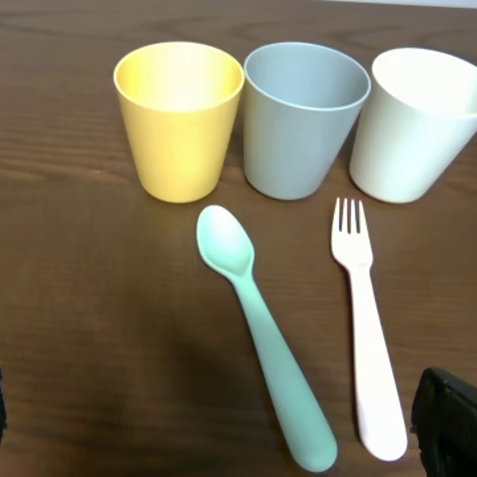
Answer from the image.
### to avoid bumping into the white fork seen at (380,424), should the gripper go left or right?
Left

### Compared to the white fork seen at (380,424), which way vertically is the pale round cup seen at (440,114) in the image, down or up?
Up

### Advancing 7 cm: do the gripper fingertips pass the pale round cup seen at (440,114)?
No

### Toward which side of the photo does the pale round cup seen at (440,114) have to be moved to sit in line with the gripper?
Left

